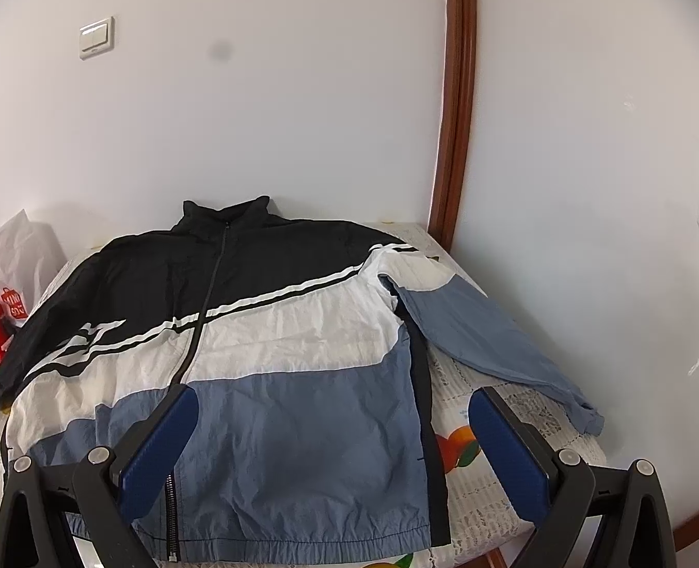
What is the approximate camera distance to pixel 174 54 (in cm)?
42.0

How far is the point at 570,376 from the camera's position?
41.4 cm

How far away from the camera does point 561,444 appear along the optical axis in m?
0.281

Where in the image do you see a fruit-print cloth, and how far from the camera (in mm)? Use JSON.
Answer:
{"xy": [477, 467], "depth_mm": 263}

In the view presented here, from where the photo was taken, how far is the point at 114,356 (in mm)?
326

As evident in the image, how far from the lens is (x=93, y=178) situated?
501mm

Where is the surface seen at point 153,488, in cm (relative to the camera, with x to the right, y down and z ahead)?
(-5.5, 5.7, 6.4)

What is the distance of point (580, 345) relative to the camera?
1.295ft

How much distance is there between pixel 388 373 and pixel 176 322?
11.59 inches

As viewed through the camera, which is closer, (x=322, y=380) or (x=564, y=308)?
(x=322, y=380)

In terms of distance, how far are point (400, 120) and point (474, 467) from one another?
62.5cm

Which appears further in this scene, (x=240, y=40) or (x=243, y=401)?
(x=240, y=40)

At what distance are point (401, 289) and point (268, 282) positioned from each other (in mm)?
209

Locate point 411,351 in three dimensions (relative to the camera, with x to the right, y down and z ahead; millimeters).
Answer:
(72, 78, 362)

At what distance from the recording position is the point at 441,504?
0.730 feet

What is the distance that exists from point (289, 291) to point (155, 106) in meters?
0.460

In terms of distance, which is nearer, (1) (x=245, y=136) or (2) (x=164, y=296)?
(2) (x=164, y=296)

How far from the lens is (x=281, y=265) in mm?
539
